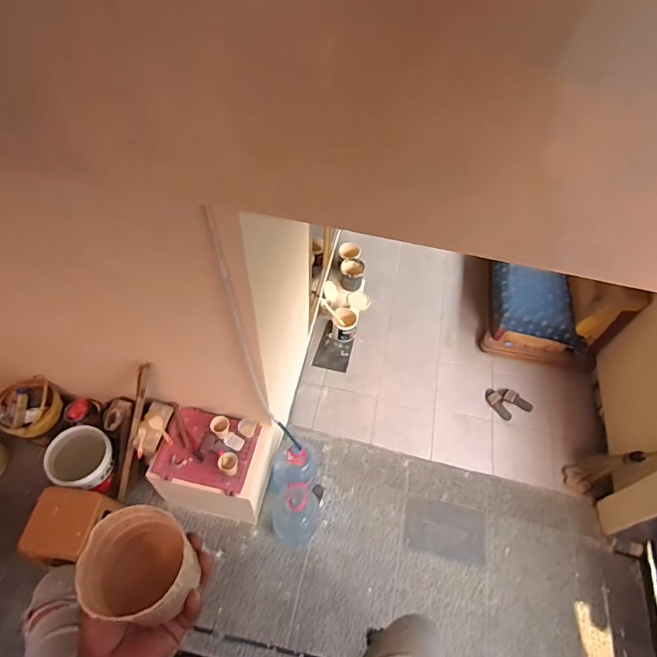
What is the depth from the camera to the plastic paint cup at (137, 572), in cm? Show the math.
Edges: (75, 570), (200, 570)
Physical size across the view ~ 11.6 cm
Size in pixels = 200 - 75 = 125 px
Focal length ~ 460 px
Distance from the camera = focal length * physical size / size in pixels = 460 * 11.6 / 125 = 42.7 cm
